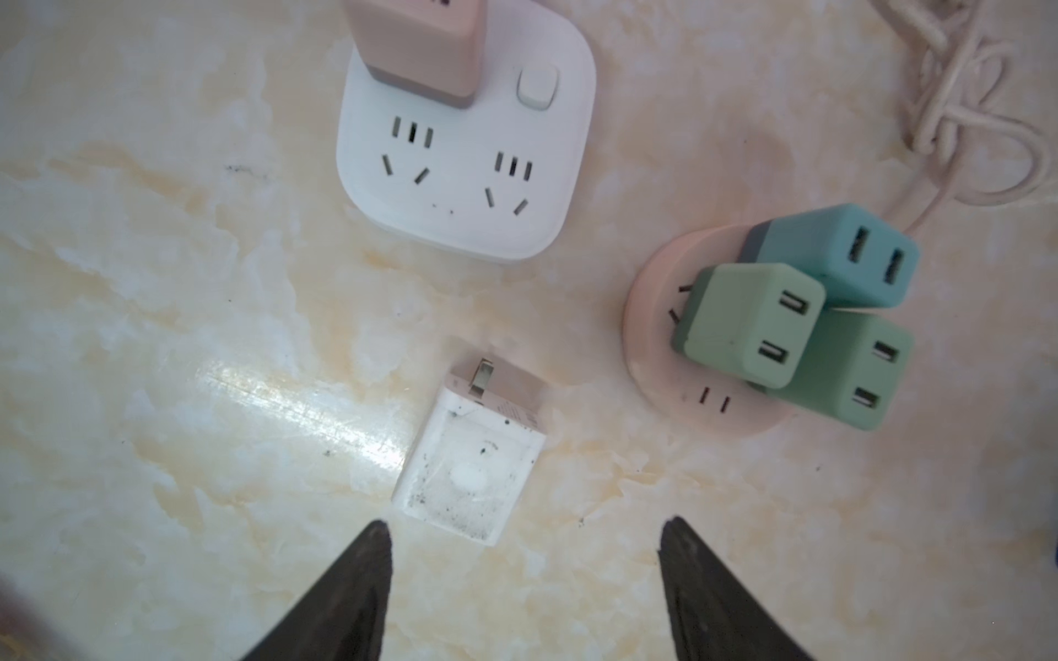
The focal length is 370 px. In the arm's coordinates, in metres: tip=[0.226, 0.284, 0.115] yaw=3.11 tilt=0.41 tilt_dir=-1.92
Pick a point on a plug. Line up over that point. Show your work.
Plug: at (839, 244)
Spot straight below the gripper: (499, 439)
Gap right in the picture: about 0.119 m
Gap up in the picture: about 0.077 m
Picture right, in the arm's axes = (cos(yaw), sin(yaw)) = (cos(3.11), sin(3.11)) = (-1.000, 0.032)
Picture up, in the arm's axes = (-sin(yaw), cos(yaw)) = (-0.032, -1.000)
Move = gap right * picture right + gap up * picture up = 0.119 * (-1.000, 0.032) + 0.077 * (-0.032, -1.000) = (-0.121, -0.073) m
Target = tip + move = (0.226, 0.284) + (-0.121, -0.073) = (0.105, 0.211) m
Length of the move = sqrt((-0.121)^2 + (-0.073)^2) = 0.141 m
Already lined up (within 0.02 m)? 0.141 >= 0.02, so no
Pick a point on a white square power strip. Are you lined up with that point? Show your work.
White square power strip: at (464, 180)
Spot straight below the gripper: (499, 439)
Gap right in the picture: about -0.014 m
Gap up in the picture: about 0.105 m
Picture right, in the arm's axes = (cos(yaw), sin(yaw)) = (cos(3.11), sin(3.11)) = (-1.000, 0.032)
Picture up, in the arm's axes = (-sin(yaw), cos(yaw)) = (-0.032, -1.000)
Move = gap right * picture right + gap up * picture up = -0.014 * (-1.000, 0.032) + 0.105 * (-0.032, -1.000) = (0.011, -0.105) m
Target = tip + move = (0.226, 0.284) + (0.011, -0.105) = (0.237, 0.179) m
Length of the move = sqrt(0.011^2 + (-0.105)^2) = 0.106 m
Lined up (within 0.02 m)? 0.106 >= 0.02, so no
